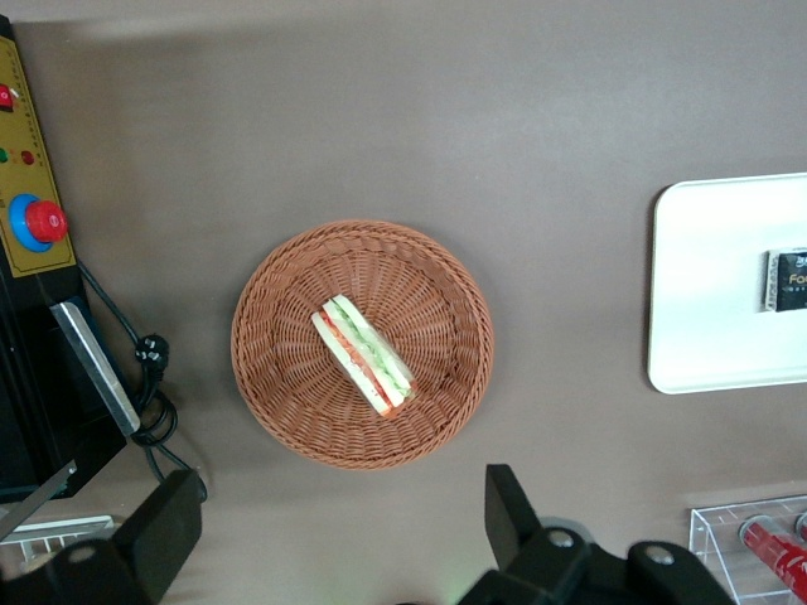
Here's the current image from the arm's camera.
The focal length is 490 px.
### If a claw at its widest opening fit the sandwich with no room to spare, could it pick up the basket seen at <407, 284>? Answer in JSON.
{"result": "no"}

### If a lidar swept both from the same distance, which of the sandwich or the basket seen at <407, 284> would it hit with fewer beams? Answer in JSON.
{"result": "the sandwich"}

